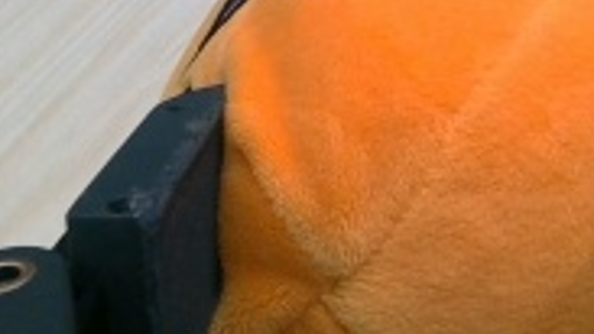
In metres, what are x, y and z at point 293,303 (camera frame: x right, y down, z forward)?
(0.000, 0.015, 0.081)

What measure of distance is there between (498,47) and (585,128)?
14 millimetres

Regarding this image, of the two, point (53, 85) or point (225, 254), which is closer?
point (225, 254)

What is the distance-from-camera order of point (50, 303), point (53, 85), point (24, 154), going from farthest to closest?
1. point (53, 85)
2. point (24, 154)
3. point (50, 303)

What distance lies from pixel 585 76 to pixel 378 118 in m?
0.026

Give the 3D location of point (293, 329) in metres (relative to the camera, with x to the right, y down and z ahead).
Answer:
(0.000, 0.018, 0.081)

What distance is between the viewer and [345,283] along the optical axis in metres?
0.077

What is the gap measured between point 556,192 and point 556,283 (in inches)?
0.39

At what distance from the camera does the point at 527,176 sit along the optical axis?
78 millimetres

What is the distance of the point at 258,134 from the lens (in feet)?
0.284

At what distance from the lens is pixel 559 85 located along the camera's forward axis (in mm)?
80

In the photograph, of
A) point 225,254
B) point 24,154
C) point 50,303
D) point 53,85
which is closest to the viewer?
point 50,303

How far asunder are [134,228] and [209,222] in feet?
0.059

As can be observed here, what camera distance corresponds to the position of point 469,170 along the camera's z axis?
0.077 m

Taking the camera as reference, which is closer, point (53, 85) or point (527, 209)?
point (527, 209)

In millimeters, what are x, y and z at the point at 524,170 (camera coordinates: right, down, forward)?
(26, 0, 78)

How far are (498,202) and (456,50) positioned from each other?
1.8 cm

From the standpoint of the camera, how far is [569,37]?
8.1 cm

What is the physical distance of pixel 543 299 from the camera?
7.7cm

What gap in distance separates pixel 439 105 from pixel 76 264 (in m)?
0.041

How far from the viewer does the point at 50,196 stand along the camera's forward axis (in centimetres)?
24.2

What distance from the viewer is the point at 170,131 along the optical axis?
0.273 feet

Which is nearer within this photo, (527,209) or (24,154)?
(527,209)
